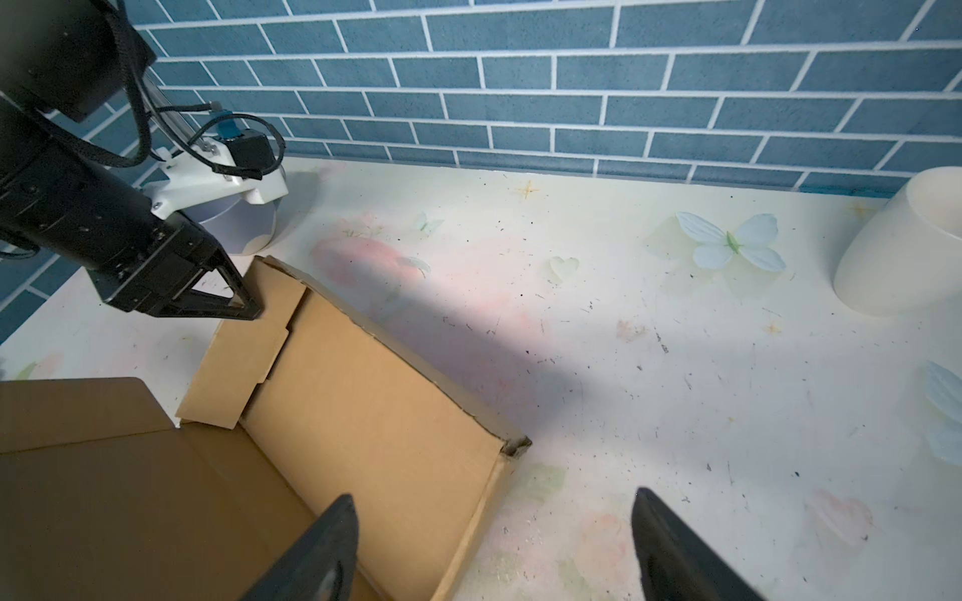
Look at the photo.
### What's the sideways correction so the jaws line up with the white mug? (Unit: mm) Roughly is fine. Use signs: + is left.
-343

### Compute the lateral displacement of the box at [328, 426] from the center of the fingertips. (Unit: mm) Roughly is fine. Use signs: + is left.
+141

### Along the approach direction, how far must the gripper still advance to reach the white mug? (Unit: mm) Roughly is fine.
221

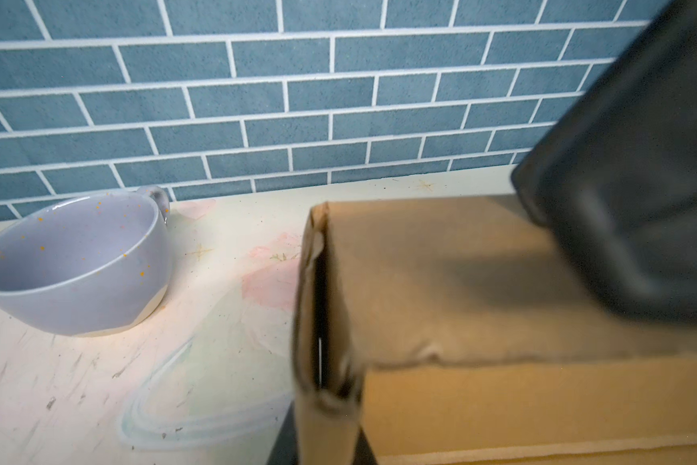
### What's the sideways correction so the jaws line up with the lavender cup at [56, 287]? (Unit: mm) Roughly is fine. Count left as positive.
+165

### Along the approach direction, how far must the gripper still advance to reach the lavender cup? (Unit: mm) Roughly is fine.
79

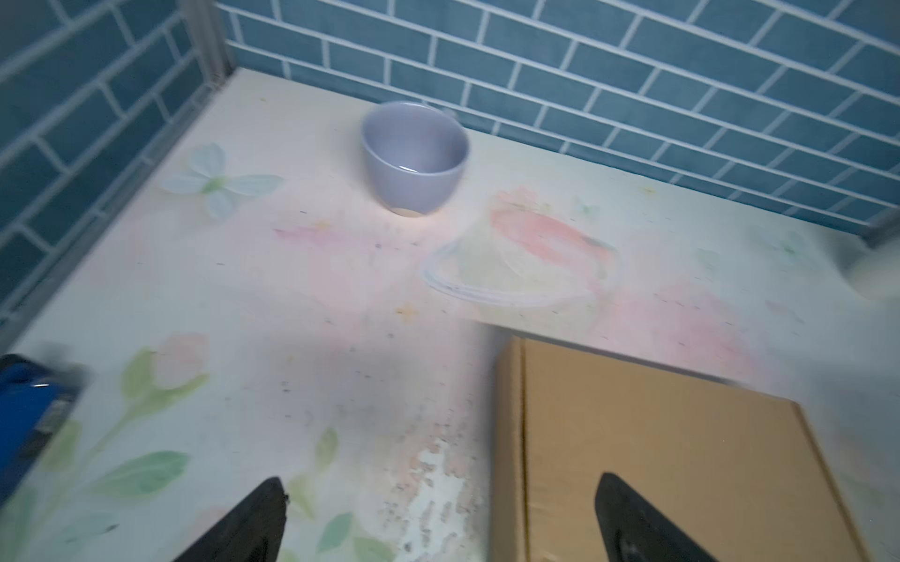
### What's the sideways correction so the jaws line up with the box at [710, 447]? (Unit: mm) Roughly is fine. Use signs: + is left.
-214

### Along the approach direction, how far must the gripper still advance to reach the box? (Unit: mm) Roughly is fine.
110

